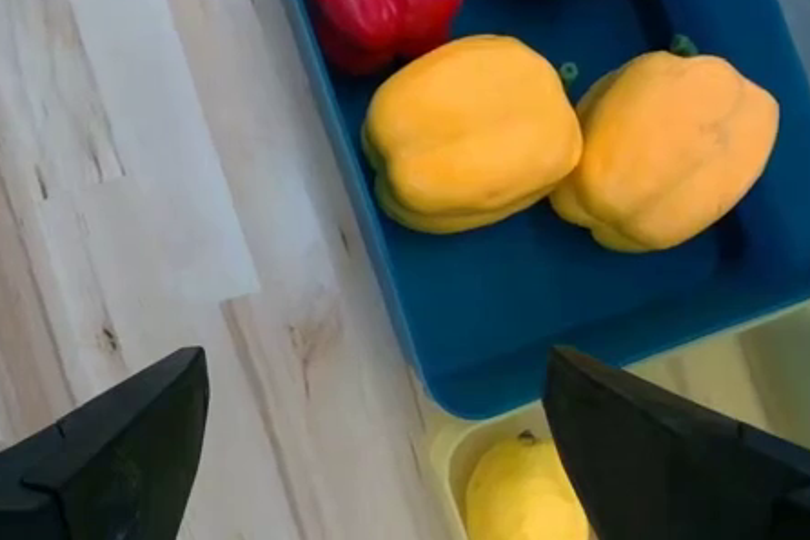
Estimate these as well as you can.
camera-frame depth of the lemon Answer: Looks like 23.5 centimetres.
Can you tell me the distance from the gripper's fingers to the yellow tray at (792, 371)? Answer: Looks like 26.7 centimetres.
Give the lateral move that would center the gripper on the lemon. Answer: 7.0 centimetres to the right, approximately.
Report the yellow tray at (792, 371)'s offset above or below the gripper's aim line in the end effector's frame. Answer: You'd move 8.2 centimetres down.
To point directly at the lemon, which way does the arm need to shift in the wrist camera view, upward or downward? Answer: Down, as the camera sees it.
